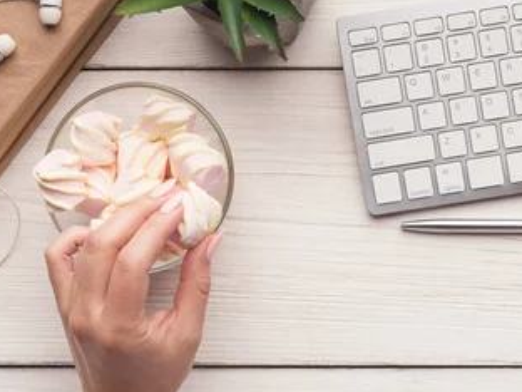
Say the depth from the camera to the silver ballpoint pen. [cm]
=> Approximately 85.5 cm
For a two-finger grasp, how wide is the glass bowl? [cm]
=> Approximately 11.1 cm
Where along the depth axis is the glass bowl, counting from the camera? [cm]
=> Approximately 84.0 cm
